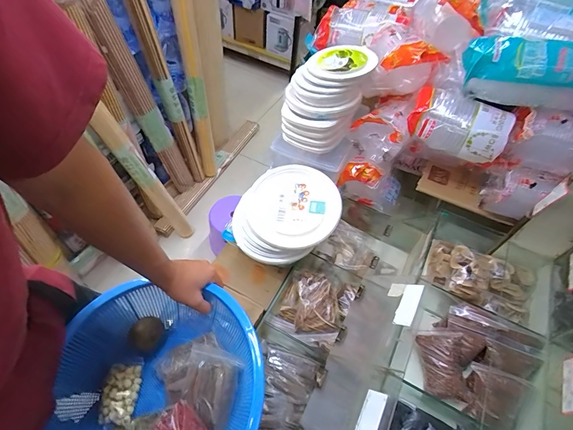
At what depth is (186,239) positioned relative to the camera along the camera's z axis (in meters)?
1.57

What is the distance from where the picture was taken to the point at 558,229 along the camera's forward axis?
2.078 ft

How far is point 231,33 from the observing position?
88.40 inches

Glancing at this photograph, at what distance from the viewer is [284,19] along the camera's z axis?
2008 millimetres

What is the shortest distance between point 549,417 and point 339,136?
0.66 metres

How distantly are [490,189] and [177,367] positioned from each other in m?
0.75

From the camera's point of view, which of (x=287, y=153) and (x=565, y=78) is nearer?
(x=565, y=78)

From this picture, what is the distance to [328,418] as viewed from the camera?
633mm

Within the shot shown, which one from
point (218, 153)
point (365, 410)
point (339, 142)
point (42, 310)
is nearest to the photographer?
point (42, 310)

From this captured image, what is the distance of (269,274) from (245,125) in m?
1.31

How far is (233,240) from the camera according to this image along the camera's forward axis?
83.8 centimetres

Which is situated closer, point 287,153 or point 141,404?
point 141,404

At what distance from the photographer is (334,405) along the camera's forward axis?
0.65 meters

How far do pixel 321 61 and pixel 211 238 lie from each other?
879 millimetres

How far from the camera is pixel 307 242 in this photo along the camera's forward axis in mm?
715

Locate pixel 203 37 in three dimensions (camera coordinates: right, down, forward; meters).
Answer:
(-0.336, -0.717, 1.341)

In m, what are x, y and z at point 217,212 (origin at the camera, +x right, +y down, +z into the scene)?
(-0.294, -0.009, 1.414)

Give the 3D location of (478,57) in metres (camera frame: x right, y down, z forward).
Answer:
(0.353, -0.289, 0.611)

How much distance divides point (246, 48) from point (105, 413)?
223.4cm

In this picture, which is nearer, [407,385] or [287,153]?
[407,385]

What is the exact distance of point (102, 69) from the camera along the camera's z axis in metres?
0.33

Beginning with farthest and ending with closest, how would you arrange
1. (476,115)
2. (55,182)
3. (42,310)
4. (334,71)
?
(334,71) → (476,115) → (42,310) → (55,182)

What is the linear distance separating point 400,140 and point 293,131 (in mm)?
245
